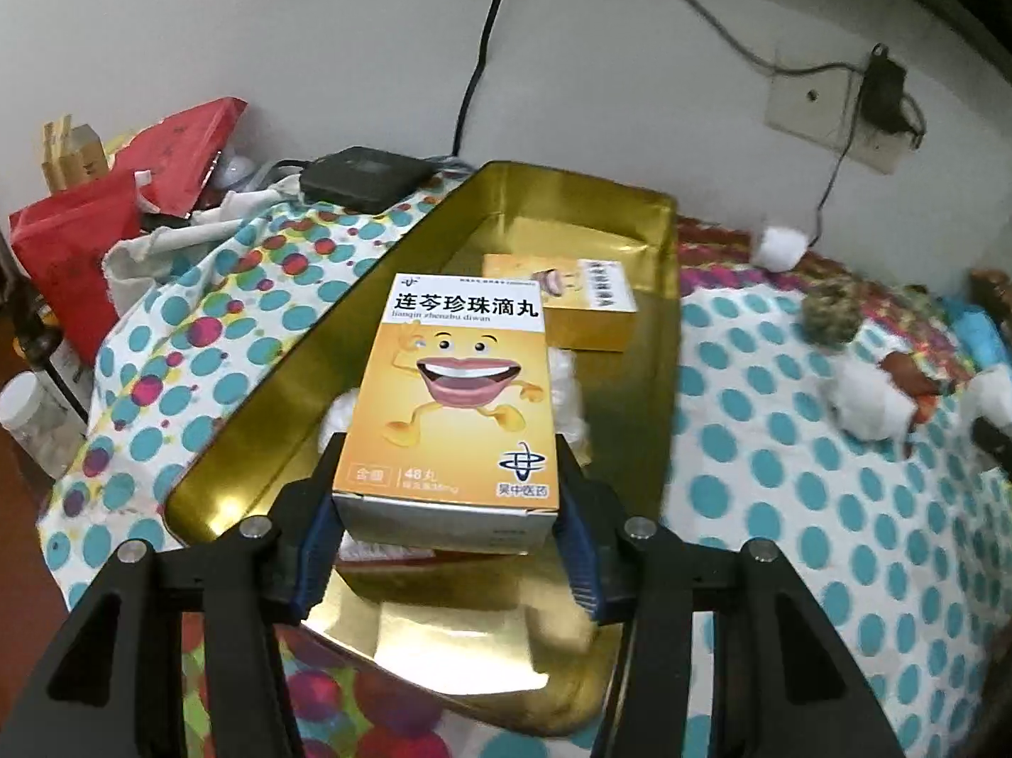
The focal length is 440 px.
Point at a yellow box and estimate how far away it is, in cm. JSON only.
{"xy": [448, 458], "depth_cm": 9.7}
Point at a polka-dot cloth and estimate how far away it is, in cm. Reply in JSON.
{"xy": [736, 478], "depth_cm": 17.7}
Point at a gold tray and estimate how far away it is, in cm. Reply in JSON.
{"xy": [495, 634], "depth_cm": 13.5}
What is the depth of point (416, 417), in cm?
10.5
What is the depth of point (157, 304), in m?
0.293
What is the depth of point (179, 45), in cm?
44.3
